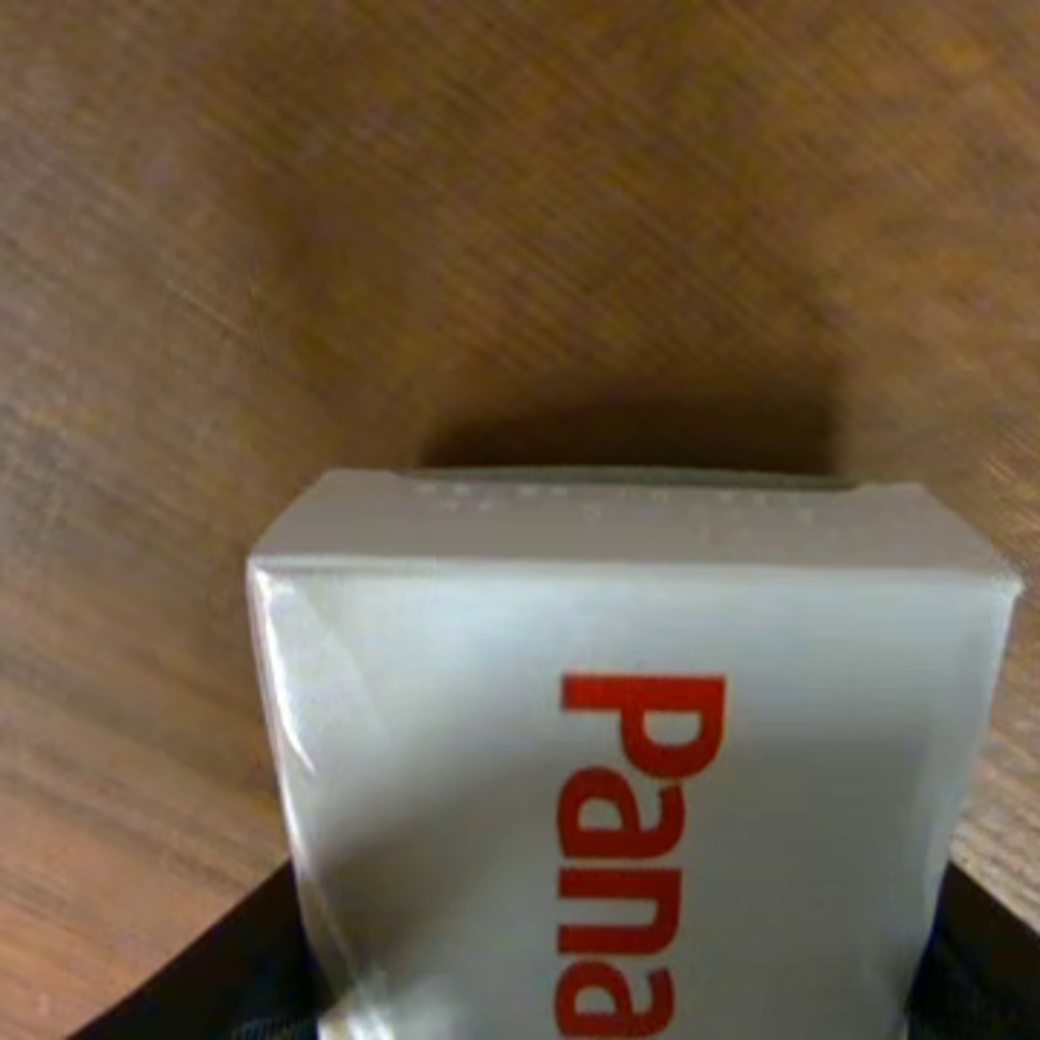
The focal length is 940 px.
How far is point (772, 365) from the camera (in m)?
0.09
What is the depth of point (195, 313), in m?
0.08
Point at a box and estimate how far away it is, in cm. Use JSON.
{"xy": [631, 677], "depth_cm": 6.2}
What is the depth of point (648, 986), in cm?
7.2
